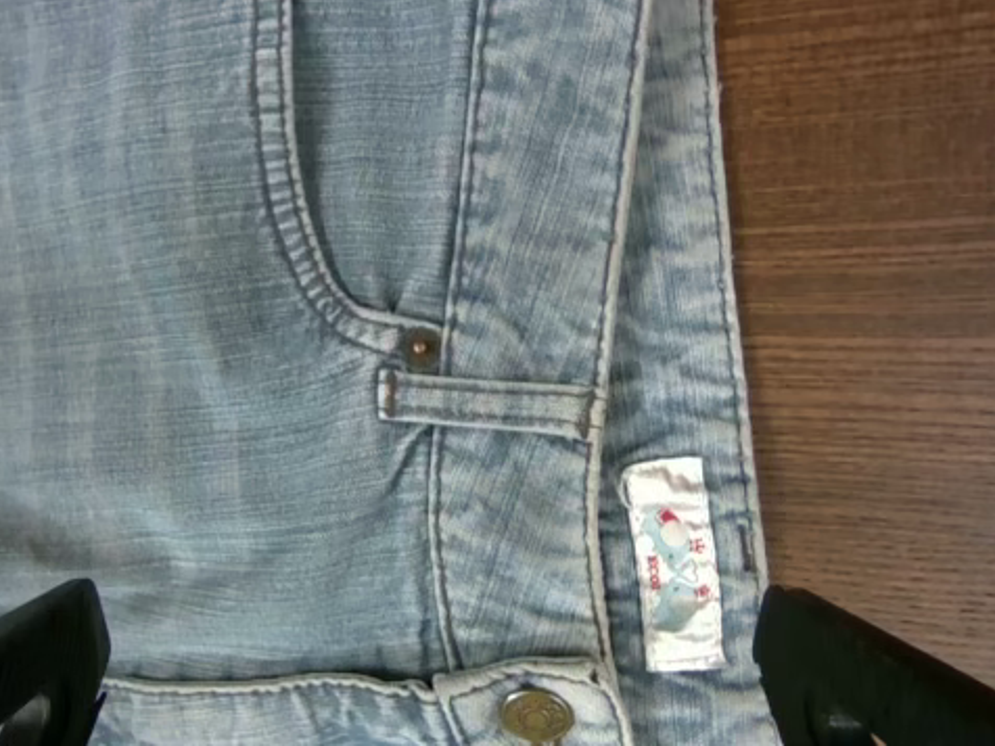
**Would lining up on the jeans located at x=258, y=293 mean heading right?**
No.

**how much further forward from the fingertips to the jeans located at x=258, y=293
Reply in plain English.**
The remaining forward travel before the fingers are even with the jeans located at x=258, y=293 is 10.9 cm.

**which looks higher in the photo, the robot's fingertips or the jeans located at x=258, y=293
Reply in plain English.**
The jeans located at x=258, y=293 is higher in the photo.

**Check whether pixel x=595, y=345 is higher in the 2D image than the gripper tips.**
Yes.

